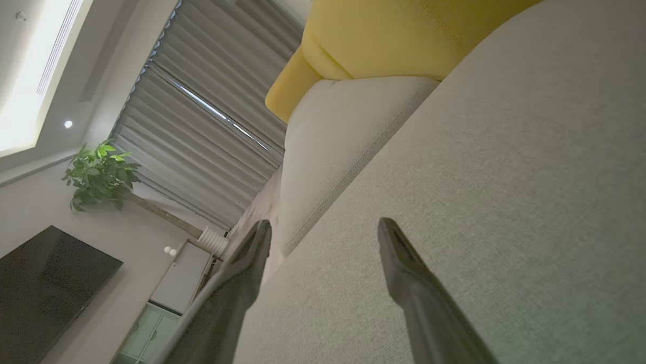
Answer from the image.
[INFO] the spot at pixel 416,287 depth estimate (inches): 3.0
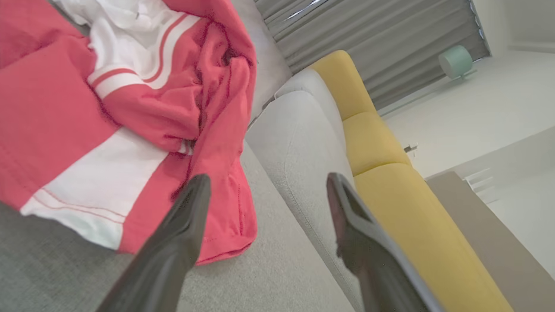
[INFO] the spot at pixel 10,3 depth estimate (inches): 5.7
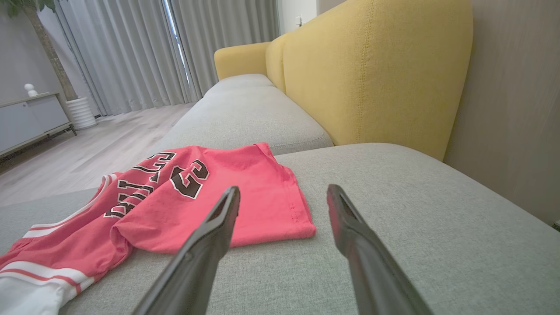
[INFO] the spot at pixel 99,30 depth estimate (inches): 110.4
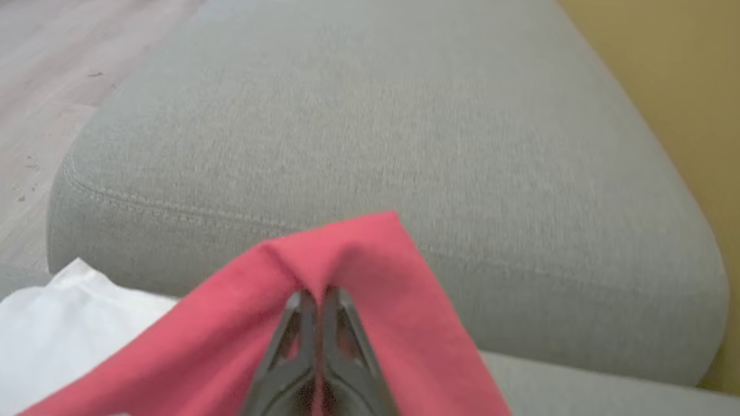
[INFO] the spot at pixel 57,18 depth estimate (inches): 51.0
